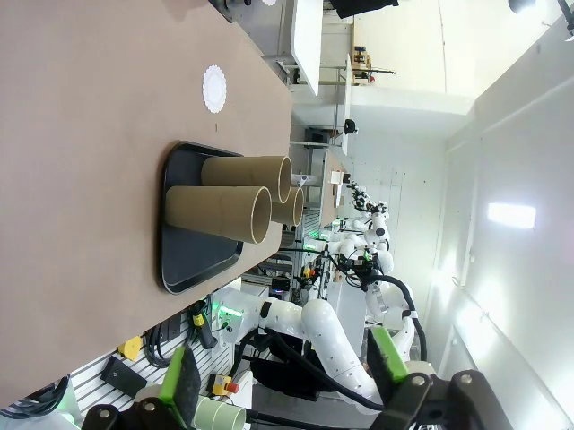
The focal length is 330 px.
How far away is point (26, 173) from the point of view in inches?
9.63

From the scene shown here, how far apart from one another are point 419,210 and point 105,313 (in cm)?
479.8

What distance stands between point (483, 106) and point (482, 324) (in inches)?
101.33

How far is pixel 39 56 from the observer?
0.740 feet

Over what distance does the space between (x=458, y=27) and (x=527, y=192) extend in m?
2.677

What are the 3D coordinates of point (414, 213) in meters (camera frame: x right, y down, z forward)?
(2.002, -0.123, 4.601)

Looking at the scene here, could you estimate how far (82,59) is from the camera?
28.5 centimetres

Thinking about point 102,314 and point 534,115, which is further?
point 534,115

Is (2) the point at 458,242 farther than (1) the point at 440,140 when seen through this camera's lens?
No

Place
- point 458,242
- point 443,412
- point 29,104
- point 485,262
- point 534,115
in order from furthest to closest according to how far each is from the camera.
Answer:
point 458,242 → point 485,262 → point 534,115 → point 29,104 → point 443,412

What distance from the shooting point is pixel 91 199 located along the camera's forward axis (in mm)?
346

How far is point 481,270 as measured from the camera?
9.805 feet

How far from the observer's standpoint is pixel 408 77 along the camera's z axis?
3808 millimetres

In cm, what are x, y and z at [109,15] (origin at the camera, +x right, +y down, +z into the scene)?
(-20.9, -25.3, 30.3)

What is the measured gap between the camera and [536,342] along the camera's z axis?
1744mm

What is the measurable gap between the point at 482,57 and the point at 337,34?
80.71 inches

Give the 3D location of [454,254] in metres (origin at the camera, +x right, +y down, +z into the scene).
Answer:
(2.336, 0.446, 3.959)

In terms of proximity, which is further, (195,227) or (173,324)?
(173,324)

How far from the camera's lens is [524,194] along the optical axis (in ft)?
7.646

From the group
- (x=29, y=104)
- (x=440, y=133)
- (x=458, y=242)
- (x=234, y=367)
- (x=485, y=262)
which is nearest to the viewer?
(x=29, y=104)

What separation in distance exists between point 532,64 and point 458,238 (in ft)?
7.909

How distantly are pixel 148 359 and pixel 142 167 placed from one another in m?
0.498

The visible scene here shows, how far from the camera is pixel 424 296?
4610mm
